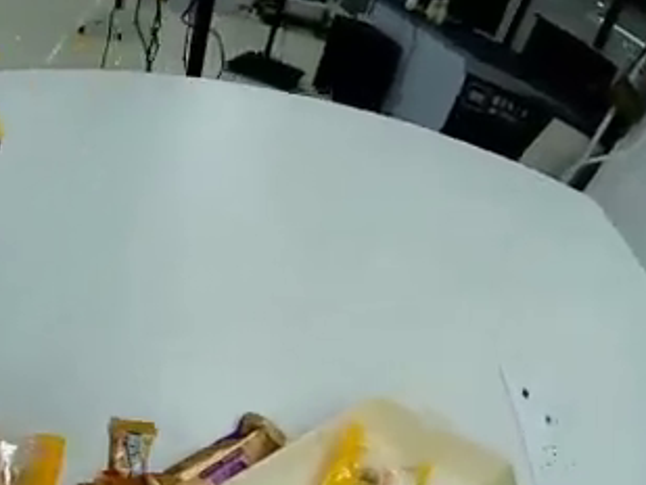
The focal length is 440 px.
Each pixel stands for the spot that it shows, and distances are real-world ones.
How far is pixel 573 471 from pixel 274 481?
0.939 feet

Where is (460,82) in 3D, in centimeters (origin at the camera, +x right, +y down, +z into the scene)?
(69.8, -78.1, 198.9)

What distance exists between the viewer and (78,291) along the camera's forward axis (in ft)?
0.867

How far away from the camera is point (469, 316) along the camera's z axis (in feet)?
1.299

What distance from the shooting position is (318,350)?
30.3 cm

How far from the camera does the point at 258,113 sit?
0.545 metres

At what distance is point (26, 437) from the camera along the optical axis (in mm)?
180

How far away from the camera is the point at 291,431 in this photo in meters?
0.250

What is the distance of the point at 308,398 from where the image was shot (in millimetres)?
272

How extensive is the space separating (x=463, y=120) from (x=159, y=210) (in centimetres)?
205.8

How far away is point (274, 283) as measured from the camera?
0.335m

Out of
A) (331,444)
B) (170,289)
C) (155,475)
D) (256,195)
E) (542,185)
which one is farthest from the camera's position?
(542,185)

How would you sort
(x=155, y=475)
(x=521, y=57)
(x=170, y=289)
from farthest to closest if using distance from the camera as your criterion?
1. (x=521, y=57)
2. (x=170, y=289)
3. (x=155, y=475)

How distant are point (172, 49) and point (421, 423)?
2.959 m

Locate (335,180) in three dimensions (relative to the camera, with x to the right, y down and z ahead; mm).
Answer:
(15, -67, 480)

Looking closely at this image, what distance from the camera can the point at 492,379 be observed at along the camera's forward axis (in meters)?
0.349

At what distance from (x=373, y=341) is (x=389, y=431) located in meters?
0.087

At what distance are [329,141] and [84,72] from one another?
0.344 meters

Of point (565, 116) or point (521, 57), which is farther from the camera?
point (521, 57)

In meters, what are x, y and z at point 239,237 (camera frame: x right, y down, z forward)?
(-0.068, -0.005, 0.359)

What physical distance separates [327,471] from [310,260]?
18.4 cm

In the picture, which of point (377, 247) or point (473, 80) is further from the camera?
point (473, 80)

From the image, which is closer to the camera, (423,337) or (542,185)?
(423,337)
